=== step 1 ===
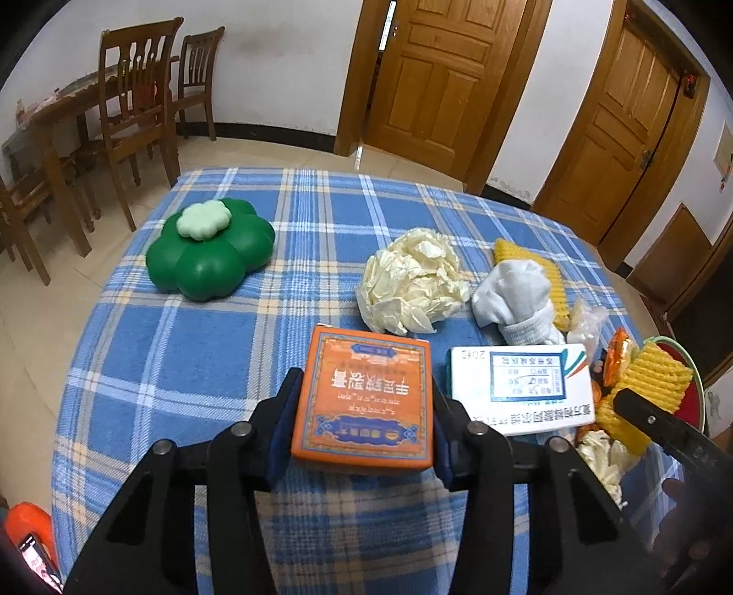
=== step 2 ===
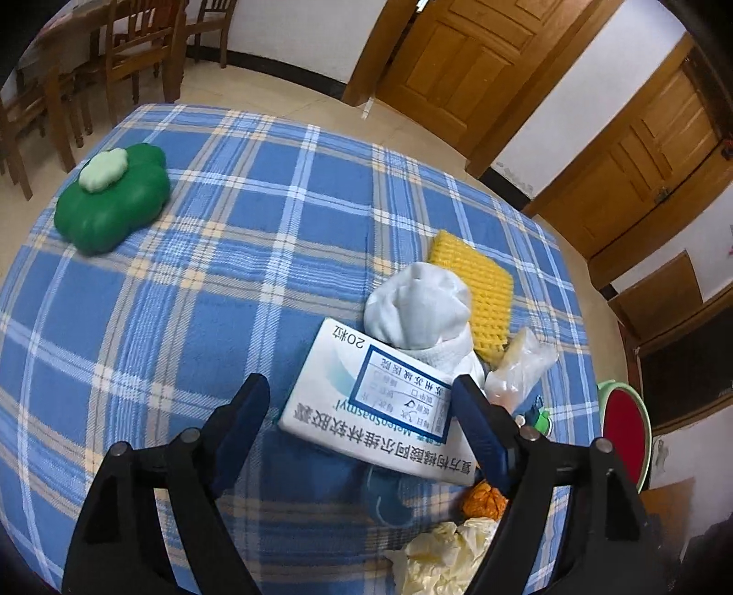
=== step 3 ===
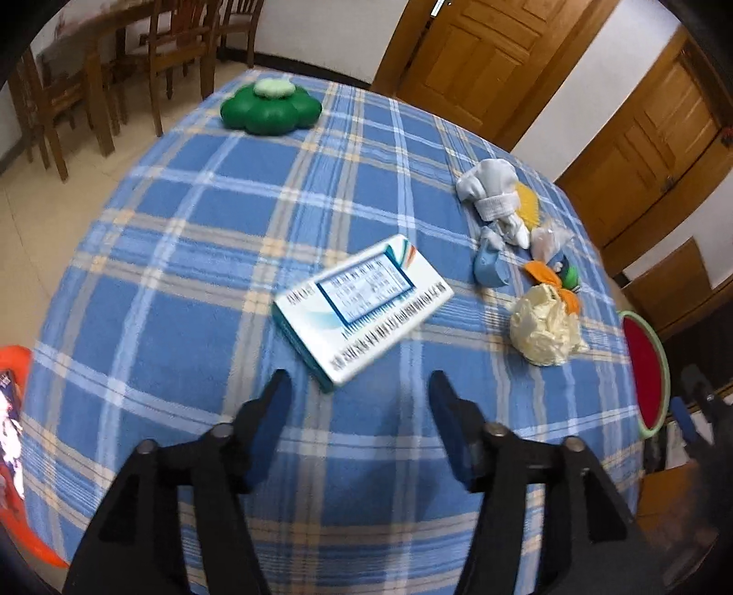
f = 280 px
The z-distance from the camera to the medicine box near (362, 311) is 13.5 cm.
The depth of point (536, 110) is 111.1 cm.
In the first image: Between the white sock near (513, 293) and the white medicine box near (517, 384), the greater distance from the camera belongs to the white sock.
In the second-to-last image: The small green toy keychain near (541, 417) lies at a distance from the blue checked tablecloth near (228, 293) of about 21.5 cm.
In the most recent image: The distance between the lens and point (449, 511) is 11.6 cm.
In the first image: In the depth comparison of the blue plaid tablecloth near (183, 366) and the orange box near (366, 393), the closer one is the orange box.
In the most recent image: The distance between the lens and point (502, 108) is 135.5 cm.
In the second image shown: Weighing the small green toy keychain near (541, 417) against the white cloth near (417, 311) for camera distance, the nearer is the white cloth.
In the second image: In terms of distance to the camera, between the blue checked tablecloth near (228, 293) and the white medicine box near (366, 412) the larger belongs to the blue checked tablecloth.
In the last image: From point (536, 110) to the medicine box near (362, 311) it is 178.7 cm.
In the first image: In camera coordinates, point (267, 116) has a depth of 152.8 cm.
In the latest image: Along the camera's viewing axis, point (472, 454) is 7.0 cm out.
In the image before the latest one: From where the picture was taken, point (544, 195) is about 138.8 cm away.
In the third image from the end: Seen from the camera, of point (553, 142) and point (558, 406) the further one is point (553, 142).
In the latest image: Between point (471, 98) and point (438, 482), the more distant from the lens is point (471, 98).
